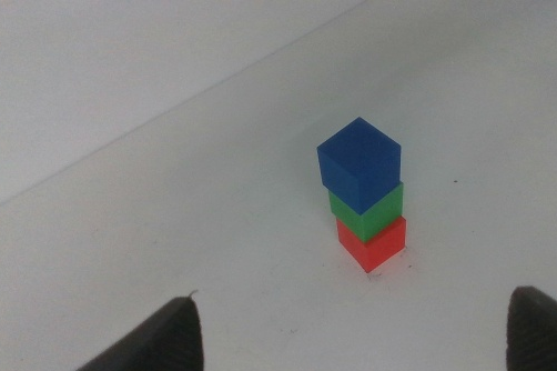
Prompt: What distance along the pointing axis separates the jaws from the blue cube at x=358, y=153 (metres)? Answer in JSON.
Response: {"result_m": 0.291}

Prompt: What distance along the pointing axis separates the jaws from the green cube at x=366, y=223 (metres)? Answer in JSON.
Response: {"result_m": 0.309}

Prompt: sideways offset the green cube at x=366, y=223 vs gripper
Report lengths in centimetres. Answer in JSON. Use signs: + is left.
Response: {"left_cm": -2.2}

